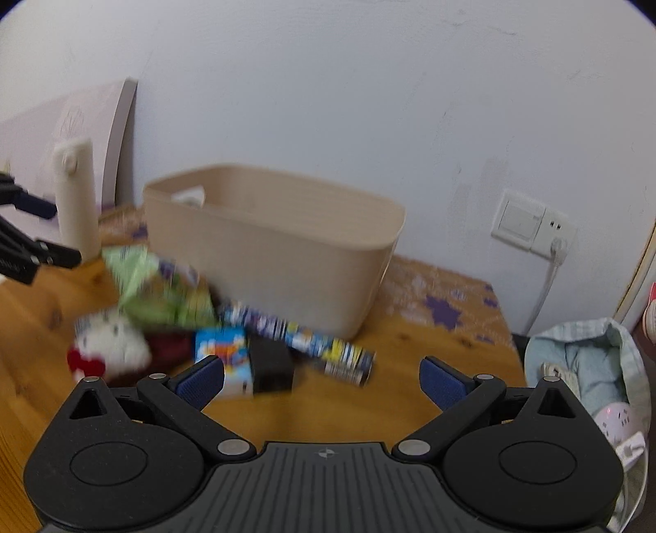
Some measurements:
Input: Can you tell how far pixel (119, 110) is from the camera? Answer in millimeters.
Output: The depth is 470 mm.
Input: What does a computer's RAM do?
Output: RAM temporarily stores the data and programs a computer is actively using.
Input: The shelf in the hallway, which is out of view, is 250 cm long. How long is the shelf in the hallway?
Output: The hallway shelf is 250 cm long.
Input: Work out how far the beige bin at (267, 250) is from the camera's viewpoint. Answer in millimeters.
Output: It's about 256 mm away.
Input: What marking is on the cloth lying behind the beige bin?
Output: Purple star or flower-like shapes
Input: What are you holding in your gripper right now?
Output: The gripper isn't holding anything; its jaws are open and empty.
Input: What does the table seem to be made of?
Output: Wood
